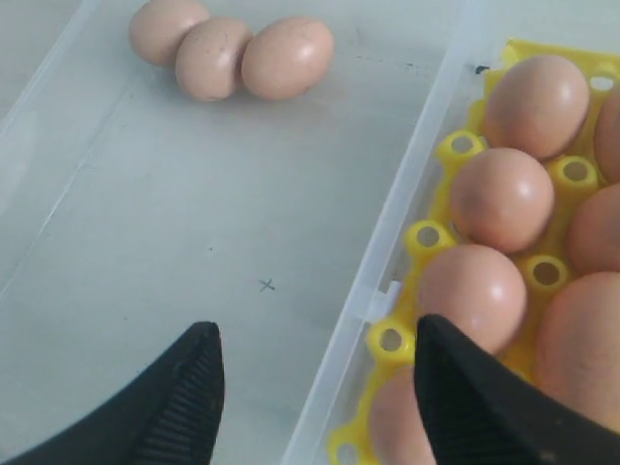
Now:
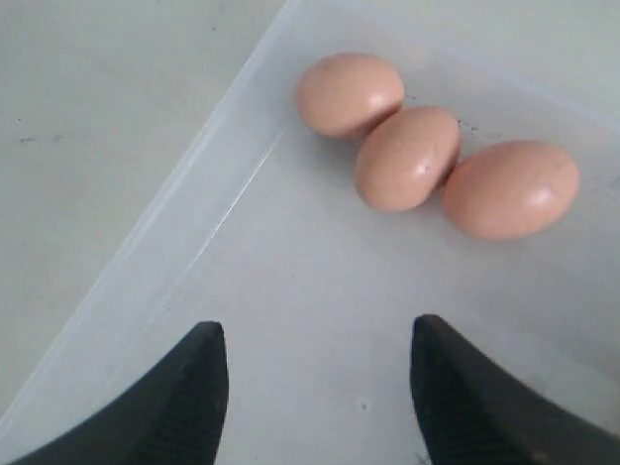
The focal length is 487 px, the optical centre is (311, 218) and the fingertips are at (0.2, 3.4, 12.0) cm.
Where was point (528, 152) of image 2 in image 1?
[292, 19]
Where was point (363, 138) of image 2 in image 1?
[178, 47]
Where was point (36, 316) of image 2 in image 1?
out of view
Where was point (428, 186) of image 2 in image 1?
[230, 69]
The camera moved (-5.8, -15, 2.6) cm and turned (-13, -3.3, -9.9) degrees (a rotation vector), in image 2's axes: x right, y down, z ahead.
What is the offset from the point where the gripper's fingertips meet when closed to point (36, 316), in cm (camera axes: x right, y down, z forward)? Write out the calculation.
Same point in image 1: out of view, so can't triangulate
Depth by eye ≈ 31.4 cm
Right of the camera ≈ -17.5 cm
Down from the camera ≈ 6.3 cm
Offset = (right, down, depth) − fingertips = (-17.5, 6.3, 31.4) − (0.2, 3.4, 12.0) = (-17.7, 2.9, 19.4) cm
Between the fingers? no
